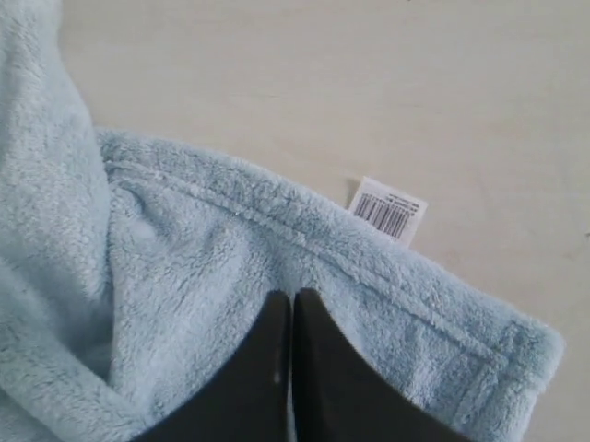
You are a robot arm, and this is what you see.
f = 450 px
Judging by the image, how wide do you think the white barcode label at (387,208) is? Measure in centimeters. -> About 1.9 centimeters, judging by the image.
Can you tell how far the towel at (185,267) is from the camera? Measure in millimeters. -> Maybe 199 millimeters.
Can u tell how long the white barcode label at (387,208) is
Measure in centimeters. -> I'd guess 3.0 centimeters.
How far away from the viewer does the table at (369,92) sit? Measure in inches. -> The camera is 8.5 inches from the table at (369,92).
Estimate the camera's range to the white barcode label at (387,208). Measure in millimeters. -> Close to 199 millimeters.
